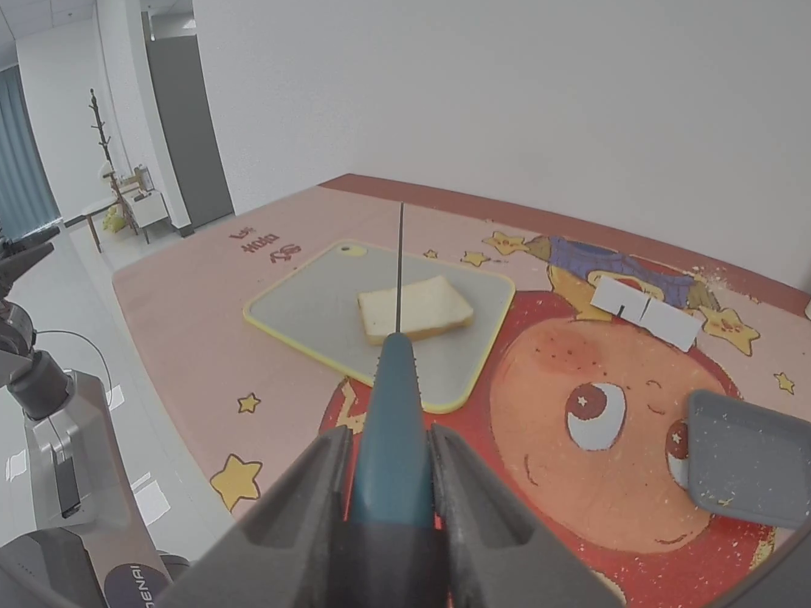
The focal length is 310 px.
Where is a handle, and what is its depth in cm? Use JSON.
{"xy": [390, 423], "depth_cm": 8.2}
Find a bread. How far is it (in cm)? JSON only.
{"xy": [414, 306], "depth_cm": 30.5}
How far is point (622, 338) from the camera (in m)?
0.260
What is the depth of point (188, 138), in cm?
214.6
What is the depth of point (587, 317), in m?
0.289
